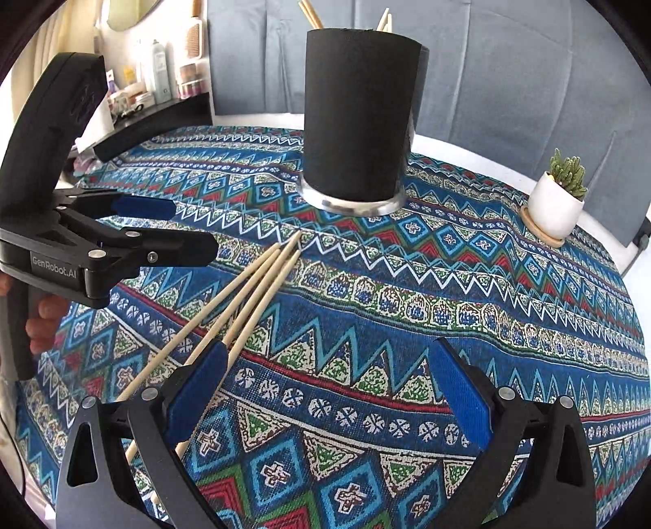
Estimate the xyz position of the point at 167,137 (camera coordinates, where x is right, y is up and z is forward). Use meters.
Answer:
(-0.347, 0.295, 0.413)

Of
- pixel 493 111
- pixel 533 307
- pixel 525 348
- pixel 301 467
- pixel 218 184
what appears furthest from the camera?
pixel 493 111

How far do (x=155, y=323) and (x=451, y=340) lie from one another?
0.632ft

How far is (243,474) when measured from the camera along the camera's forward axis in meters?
0.086

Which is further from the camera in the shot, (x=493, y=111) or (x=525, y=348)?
(x=493, y=111)

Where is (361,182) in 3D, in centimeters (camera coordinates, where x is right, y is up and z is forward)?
(3.1, 7.6, 20.4)

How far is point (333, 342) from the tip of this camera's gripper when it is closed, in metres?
0.011

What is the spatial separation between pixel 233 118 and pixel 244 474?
2.258ft

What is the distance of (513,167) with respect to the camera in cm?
35.8

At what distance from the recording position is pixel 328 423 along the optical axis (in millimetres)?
108

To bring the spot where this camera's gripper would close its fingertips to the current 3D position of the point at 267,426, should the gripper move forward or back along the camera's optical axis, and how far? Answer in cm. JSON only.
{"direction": "back", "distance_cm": 2.4}

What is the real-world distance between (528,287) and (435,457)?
0.565ft

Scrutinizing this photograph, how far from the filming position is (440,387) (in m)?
0.091

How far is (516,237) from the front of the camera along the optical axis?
0.219 metres

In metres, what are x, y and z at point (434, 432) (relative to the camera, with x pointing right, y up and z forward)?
(0.057, -0.085, 0.102)

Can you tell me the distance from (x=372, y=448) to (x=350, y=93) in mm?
222

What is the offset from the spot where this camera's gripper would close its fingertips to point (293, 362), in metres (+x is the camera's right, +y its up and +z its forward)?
(-0.018, -0.013, 0.001)

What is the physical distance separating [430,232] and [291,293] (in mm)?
137

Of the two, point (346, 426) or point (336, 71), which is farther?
point (336, 71)

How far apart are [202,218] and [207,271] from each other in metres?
0.072

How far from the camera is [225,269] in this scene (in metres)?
0.171

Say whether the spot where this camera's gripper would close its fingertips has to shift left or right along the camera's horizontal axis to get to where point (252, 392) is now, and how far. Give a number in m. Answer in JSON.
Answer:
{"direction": "left", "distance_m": 0.039}

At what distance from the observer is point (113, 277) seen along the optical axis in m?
0.065

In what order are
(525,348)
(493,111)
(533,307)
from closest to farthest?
(525,348)
(533,307)
(493,111)

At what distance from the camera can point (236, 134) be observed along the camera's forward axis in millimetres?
373

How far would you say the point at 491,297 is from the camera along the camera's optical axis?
0.158 meters

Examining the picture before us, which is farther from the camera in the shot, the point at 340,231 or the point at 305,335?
the point at 340,231
